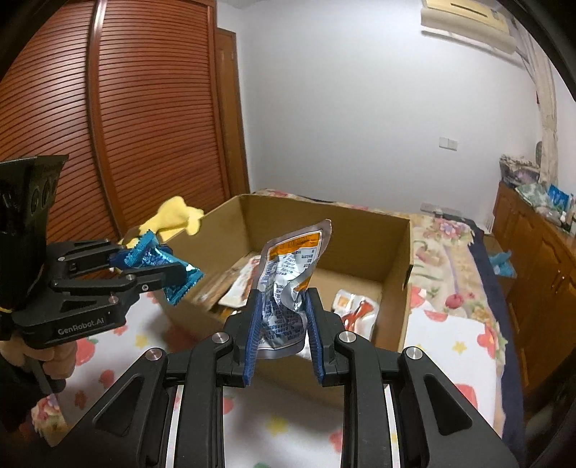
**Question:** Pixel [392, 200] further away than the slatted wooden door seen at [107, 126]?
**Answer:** Yes

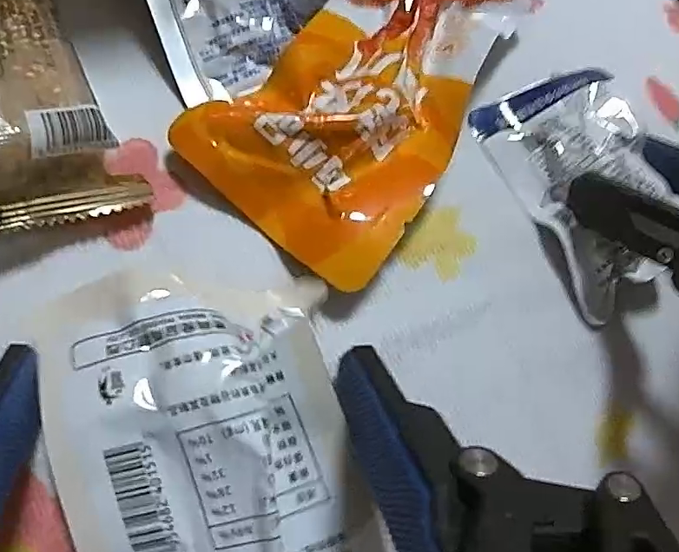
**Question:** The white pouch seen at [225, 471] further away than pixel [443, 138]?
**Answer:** No

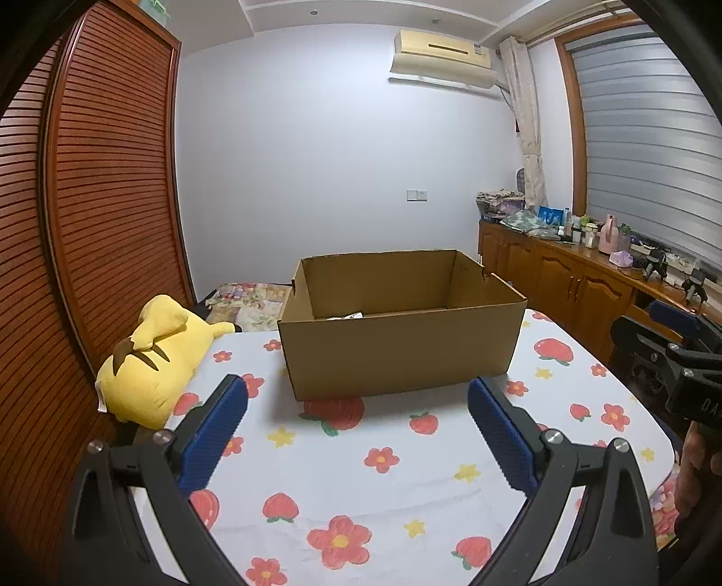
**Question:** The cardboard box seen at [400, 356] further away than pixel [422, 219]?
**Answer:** No

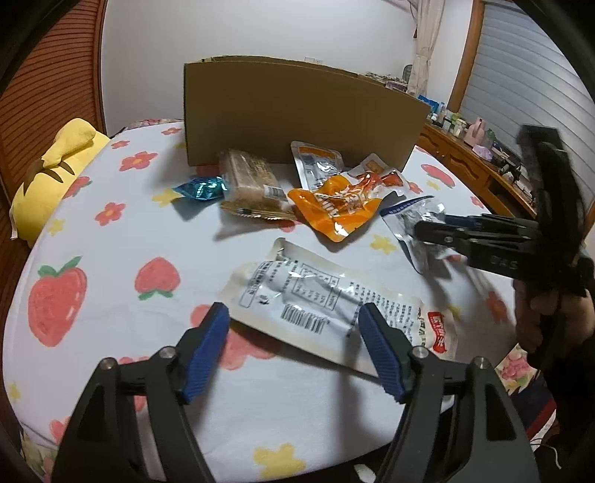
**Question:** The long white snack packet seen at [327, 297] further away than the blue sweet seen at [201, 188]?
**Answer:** No

